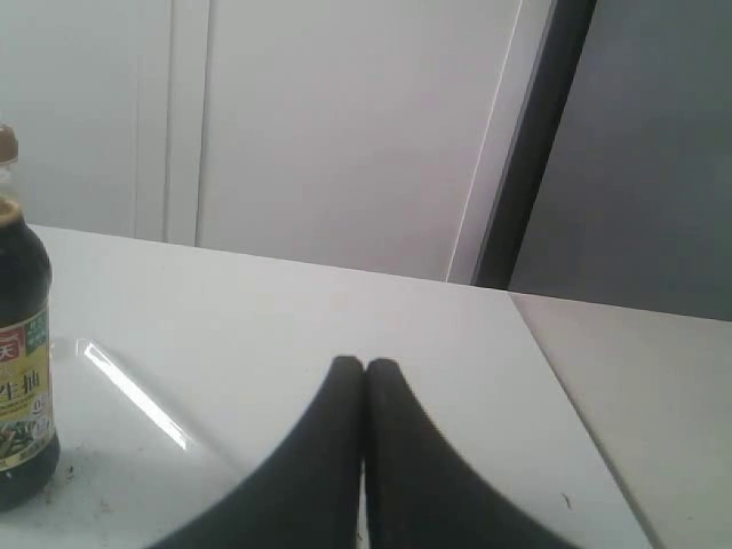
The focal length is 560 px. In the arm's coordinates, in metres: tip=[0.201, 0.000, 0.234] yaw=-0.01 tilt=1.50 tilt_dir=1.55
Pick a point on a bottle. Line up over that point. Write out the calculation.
Bottle: at (29, 440)
Where the gripper would land: below the picture
Offset right in the picture ≈ -0.176 m
Offset up in the picture ≈ 0.165 m
Picture right, in the arm's axes = (cos(yaw), sin(yaw)) = (cos(-0.01), sin(-0.01)) = (1.000, -0.010)
Picture up, in the arm's axes = (-sin(yaw), cos(yaw)) = (0.010, 1.000)
Move = offset right × picture right + offset up × picture up = -0.176 × (1.000, -0.010) + 0.165 × (0.010, 1.000) = (-0.174, 0.167) m
New position = tip + move = (0.201, 0.000) + (-0.174, 0.167) = (0.027, 0.167) m
Distance to move = √((-0.174)² + 0.167²) = 0.241 m
Lined up before moving (within 0.02 m)? 0.241 ≥ 0.02, so no
